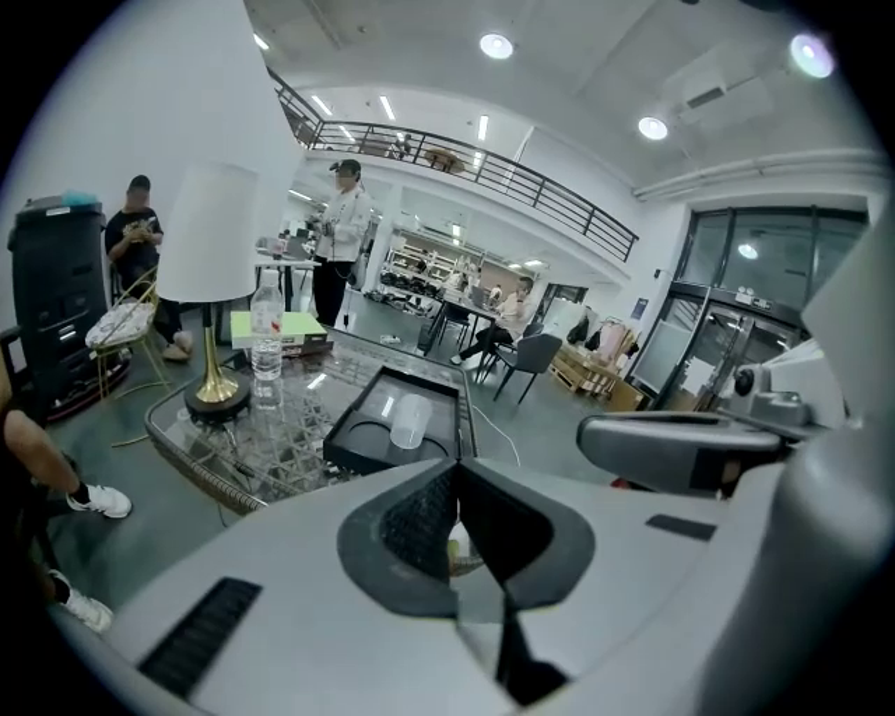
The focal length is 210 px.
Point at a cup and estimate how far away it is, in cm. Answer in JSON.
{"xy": [414, 409], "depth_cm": 35.2}
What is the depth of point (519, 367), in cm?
184.2
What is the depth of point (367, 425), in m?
0.346
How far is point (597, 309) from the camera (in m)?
4.422
